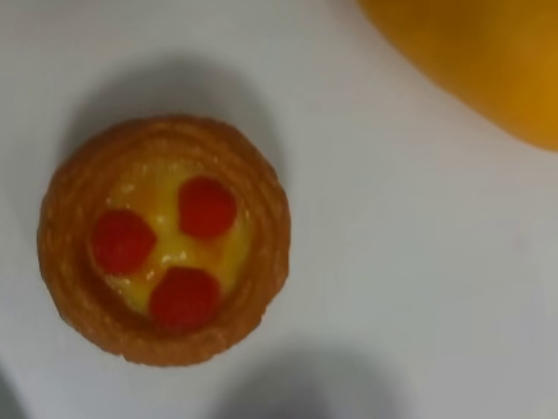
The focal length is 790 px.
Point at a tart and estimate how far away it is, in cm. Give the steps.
Position in the image: (162, 239)
Edges: (37, 241), (290, 241)
Size in pixels = 290 - 37 = 253 px
True size ≈ 6.9 cm
Distance from the camera = focal length · true size / size in pixels = 790 · 6.9 / 253 = 21.5 cm
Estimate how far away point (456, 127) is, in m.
0.257
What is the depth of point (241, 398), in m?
0.256
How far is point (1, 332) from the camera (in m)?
0.231
